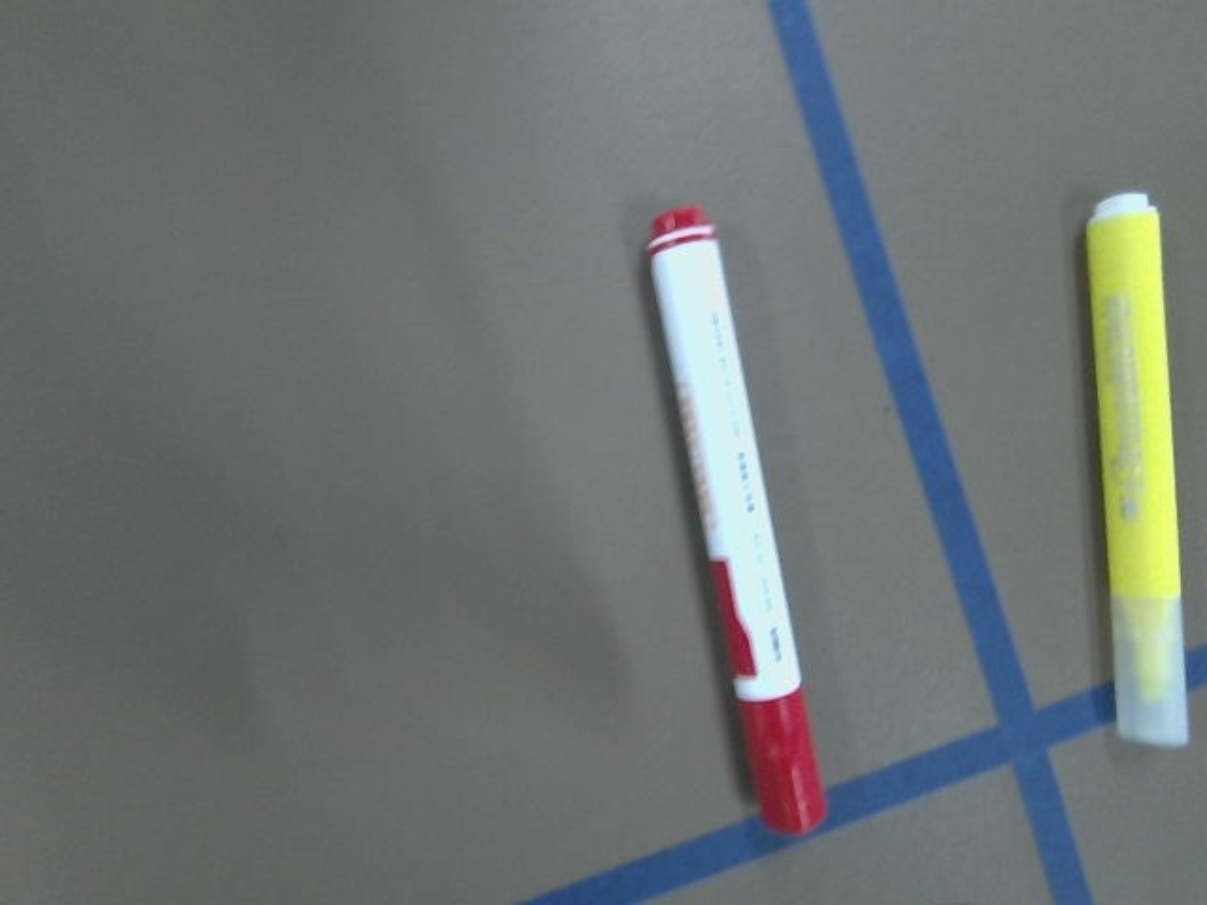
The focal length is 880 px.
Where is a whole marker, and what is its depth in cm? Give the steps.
Pixel: (685, 253)
Opposite edges: (675, 209), (796, 833)
Apparent size = sqrt((796 - 675)^2 + (833 - 209)^2) = 636 px
Actual size: about 14.4 cm
Depth = focal length * actual size / apparent size = 880 * 14.4 / 636 = 19.9 cm
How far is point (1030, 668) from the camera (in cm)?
21.3
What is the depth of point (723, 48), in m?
0.21
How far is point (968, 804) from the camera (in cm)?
21.1
